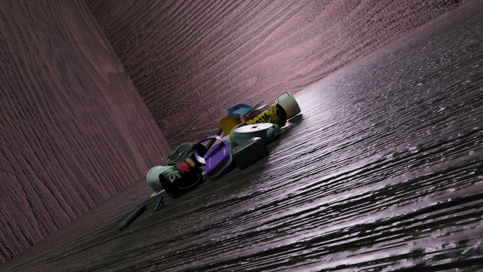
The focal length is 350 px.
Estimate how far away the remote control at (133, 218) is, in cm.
103.6
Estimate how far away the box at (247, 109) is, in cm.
136.1
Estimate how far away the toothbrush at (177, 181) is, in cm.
117.6
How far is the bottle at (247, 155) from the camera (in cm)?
93.0
